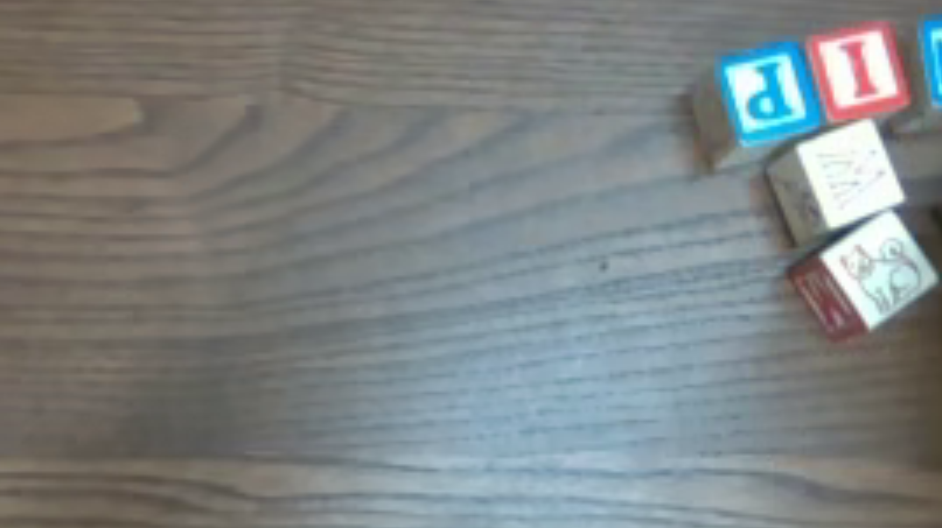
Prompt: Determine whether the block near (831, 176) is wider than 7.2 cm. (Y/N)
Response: N.

